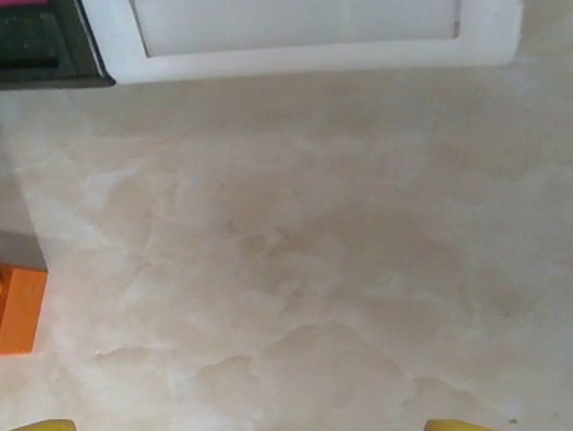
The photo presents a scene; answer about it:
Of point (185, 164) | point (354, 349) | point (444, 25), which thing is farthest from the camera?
point (185, 164)

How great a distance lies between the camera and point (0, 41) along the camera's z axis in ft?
0.61

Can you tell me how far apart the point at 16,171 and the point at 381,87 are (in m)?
0.14

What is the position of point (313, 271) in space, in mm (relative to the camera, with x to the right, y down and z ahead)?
(9, 18, 189)

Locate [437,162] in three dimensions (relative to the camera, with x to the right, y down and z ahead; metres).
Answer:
(0.047, -0.017, 0.186)

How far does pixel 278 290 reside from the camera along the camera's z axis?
19.0cm

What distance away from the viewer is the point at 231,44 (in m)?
0.17

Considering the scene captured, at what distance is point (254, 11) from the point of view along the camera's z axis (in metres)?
0.16

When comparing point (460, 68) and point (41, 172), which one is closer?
point (460, 68)

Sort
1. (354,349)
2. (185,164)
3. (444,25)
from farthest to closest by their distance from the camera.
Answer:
(185,164)
(354,349)
(444,25)

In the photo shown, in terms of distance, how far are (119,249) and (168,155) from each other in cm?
3.8

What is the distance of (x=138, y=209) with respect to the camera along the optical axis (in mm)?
207

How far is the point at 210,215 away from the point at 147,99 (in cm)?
5.2

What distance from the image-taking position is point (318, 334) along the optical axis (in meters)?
0.18

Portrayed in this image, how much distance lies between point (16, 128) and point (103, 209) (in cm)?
5.4

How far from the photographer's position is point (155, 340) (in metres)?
0.20

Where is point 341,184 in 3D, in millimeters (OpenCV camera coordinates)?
(18, -10, 192)

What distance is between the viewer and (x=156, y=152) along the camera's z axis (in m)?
0.21

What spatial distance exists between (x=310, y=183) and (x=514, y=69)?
0.07m

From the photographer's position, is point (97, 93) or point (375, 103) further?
point (97, 93)

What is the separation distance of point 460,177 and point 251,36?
0.08m

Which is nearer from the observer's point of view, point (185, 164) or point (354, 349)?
point (354, 349)

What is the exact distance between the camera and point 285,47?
167 mm
